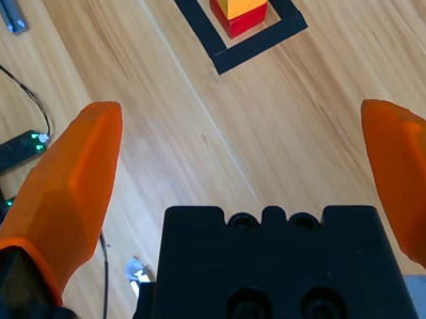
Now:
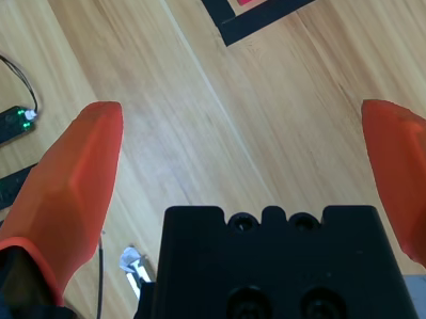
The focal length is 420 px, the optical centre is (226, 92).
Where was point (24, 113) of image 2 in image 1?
[37, 137]
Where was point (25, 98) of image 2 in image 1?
[38, 124]
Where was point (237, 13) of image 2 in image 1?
[228, 46]
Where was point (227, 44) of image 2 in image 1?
[220, 73]
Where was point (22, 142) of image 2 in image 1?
[35, 163]
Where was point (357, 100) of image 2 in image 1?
[335, 120]
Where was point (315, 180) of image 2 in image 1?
[301, 192]
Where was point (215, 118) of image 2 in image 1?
[210, 139]
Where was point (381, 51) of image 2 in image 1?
[355, 77]
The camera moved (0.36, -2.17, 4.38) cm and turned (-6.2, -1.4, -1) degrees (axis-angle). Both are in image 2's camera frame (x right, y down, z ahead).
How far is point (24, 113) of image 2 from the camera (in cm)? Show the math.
Match in image 1: (37, 137)
Lens distortion: small
With the camera's turn undone = (37, 137) rotated by (6.2, 1.4, 1) degrees = (50, 88)
Parallax in x = 50 - 24 = 26 px
Pixels from centre = 50 - 226 = -176 px
Depth = (focal length · move right - pixels from centre · move ahead) / parallax = (420 · 0.36 - (-176) · 4.38) / 26 = (151.2 - (-770.88)) / 26 = 922.08 / 26 = 35.5 cm
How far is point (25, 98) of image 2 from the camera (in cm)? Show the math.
Match in image 1: (38, 124)
Lens distortion: small
With the camera's turn undone = (38, 124) rotated by (6.2, 1.4, 1) degrees = (50, 75)
Parallax in x = 50 - 25 = 25 px
Pixels from centre = 50 - 226 = -176 px
Depth = (focal length · move right - pixels from centre · move ahead) / parallax = (420 · 0.36 - (-176) · 4.38) / 25 = (151.2 - (-770.88)) / 25 = 922.08 / 25 = 36.9 cm
